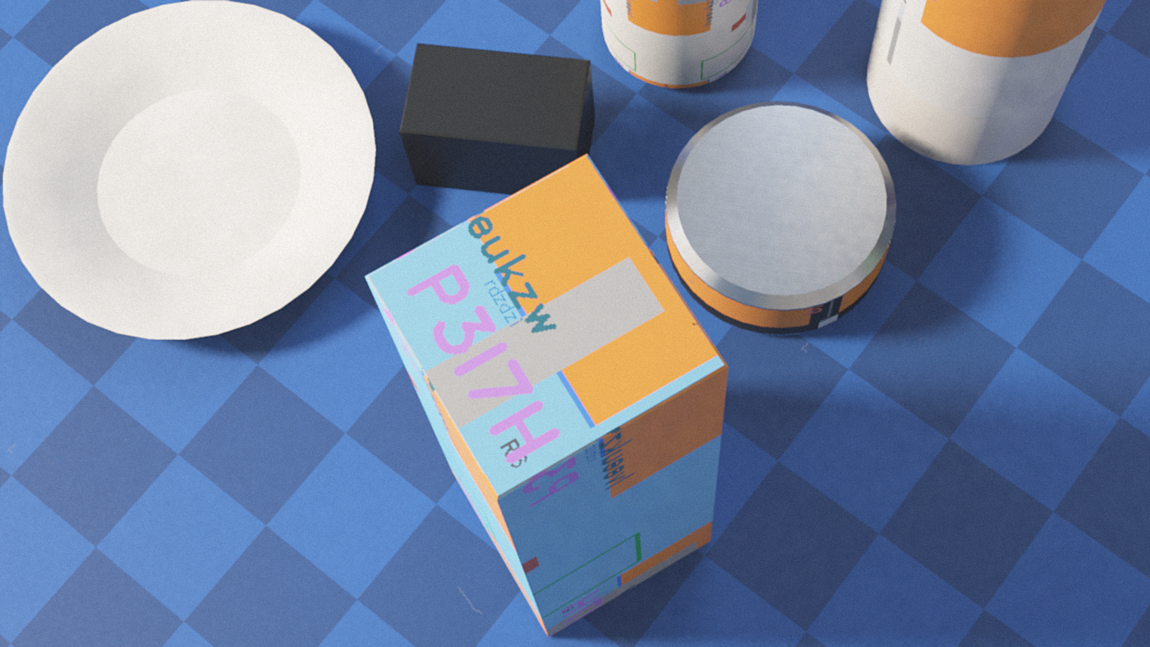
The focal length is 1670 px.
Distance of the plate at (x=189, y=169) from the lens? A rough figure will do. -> roughly 67 cm
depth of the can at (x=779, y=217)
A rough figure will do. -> roughly 61 cm
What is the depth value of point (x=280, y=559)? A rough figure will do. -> roughly 62 cm
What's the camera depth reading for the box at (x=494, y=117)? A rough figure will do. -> roughly 62 cm
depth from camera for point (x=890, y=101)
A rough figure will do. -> roughly 65 cm
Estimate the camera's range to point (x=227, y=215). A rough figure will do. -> roughly 66 cm
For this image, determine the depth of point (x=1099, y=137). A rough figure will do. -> roughly 66 cm
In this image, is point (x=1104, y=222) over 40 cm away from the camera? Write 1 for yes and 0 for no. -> 1
